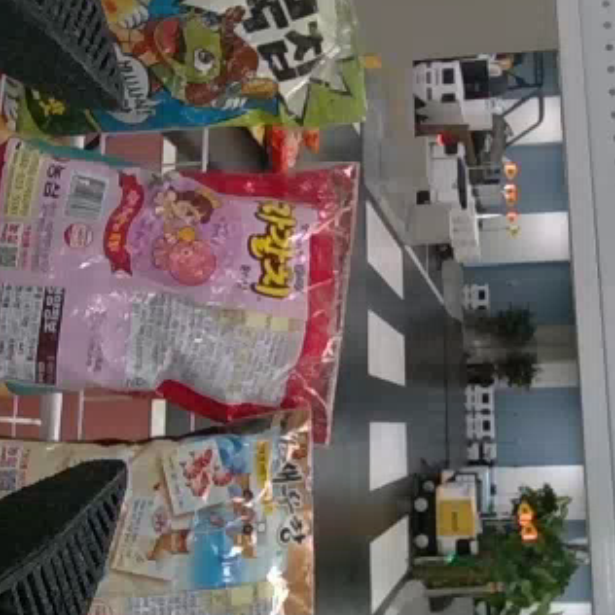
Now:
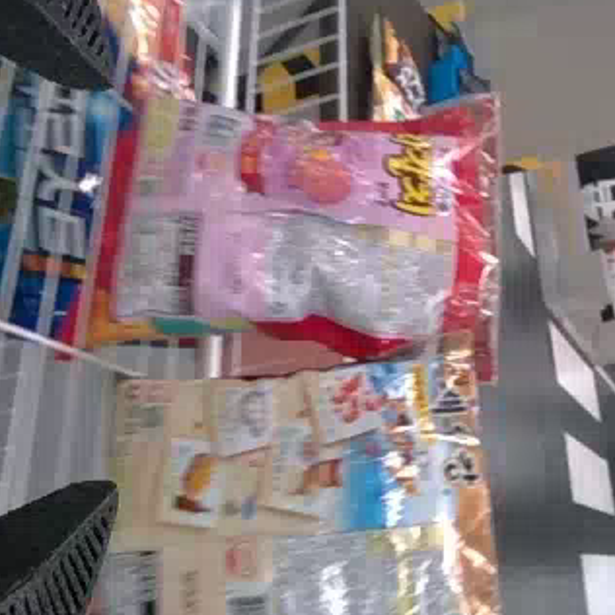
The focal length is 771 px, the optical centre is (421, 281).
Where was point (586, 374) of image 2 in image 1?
[396, 252]
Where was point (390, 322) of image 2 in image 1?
[240, 392]
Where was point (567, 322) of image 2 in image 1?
[383, 202]
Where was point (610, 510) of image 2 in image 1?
[400, 381]
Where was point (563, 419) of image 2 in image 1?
[368, 297]
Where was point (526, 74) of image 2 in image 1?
out of view
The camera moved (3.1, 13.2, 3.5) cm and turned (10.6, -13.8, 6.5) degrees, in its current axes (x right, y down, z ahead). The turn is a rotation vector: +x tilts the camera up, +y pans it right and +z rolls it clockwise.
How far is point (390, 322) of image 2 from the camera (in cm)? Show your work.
Match in image 1: (240, 392)
Lens distortion: small
With the camera's turn undone = (240, 392) rotated by (-10.6, 13.8, -6.5) degrees = (447, 549)
Parallax in y = 549 − 322 = 227 px
Pixels from centre = 549 − 281 = 268 px
Depth = (focal length × move down − pixels from centre × move ahead) ÷ parallax = (771 × 13.2 − 268 × 3.5) ÷ 227 = (10177.2 − 938) ÷ 227 = 9239.2 ÷ 227 = 40.7 cm
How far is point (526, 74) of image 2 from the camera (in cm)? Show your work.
Match in image 1: out of view, so can't triangulate
Depth by eye ≈ 220.9 cm
